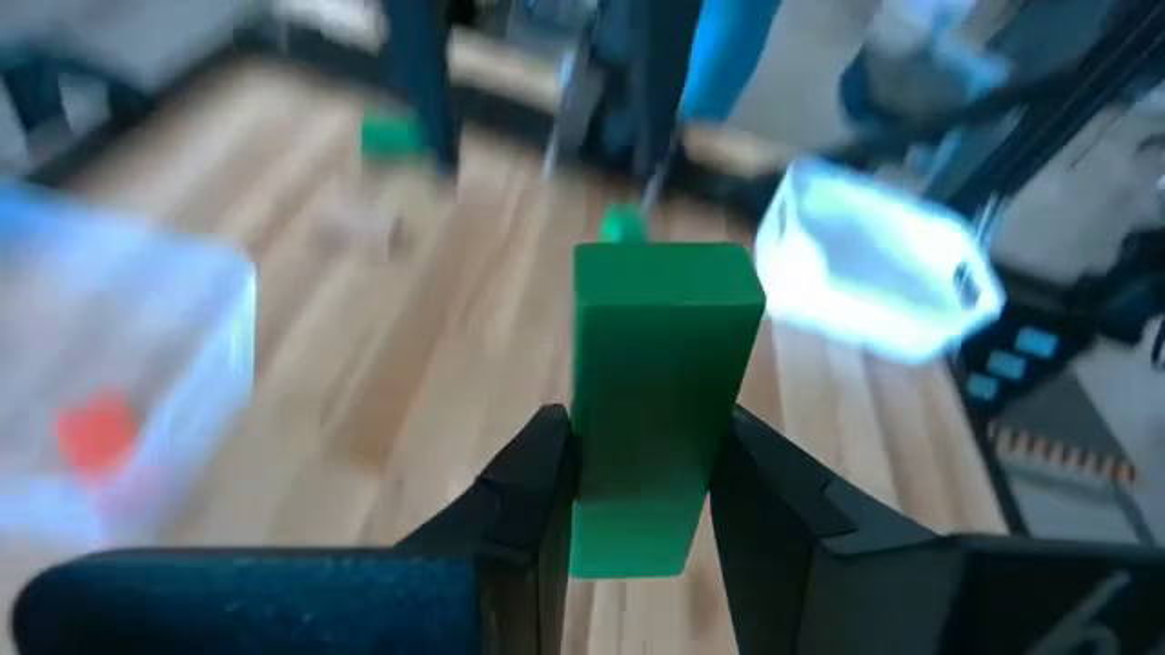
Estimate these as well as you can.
The green block at pixel x=668, y=297 — how wide is it in reality?
[A] 4.9 cm
[B] 2.4 cm
B
